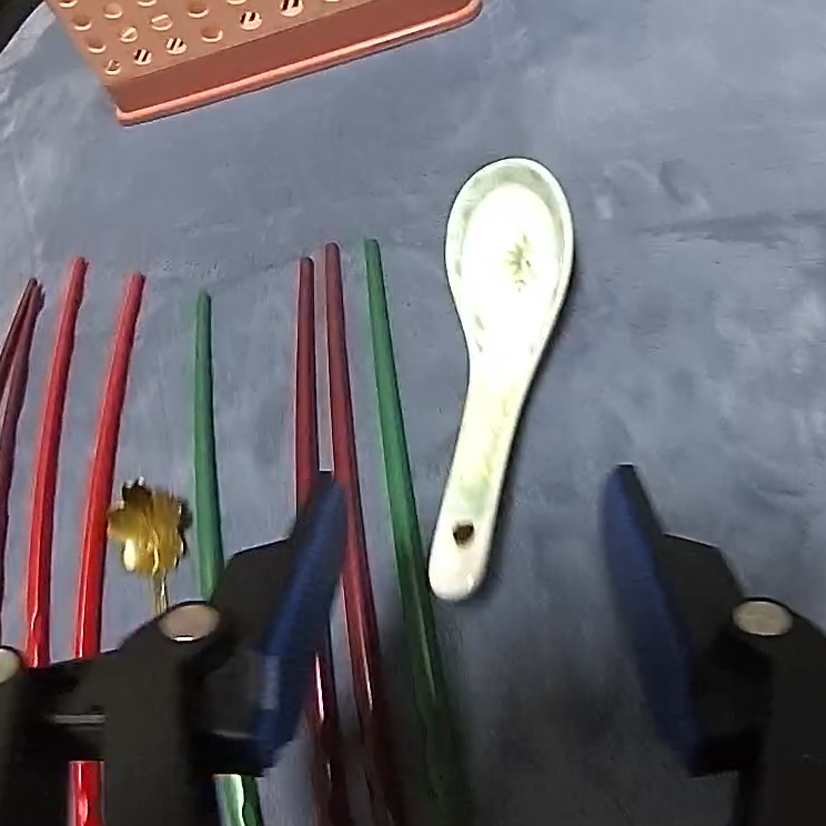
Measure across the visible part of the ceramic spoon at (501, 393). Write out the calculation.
Real size ≈ 10.8 cm
Edges: (493, 550), (515, 157)
Size in the image = sqrt((515 - 493)^2 + (550 - 157)^2) = 394 px
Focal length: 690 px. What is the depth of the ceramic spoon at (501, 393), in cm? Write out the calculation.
Distance = focal length * real size / size in the image = 690 * 10.8 / 394 = 18.9 cm
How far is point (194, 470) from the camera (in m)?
0.191
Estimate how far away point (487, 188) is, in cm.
19.7
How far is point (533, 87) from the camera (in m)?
0.248
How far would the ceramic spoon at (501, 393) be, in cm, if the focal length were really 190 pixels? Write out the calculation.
Distance = focal length * real size / size in the image = 190 * 10.8 / 394 = 5.2 cm
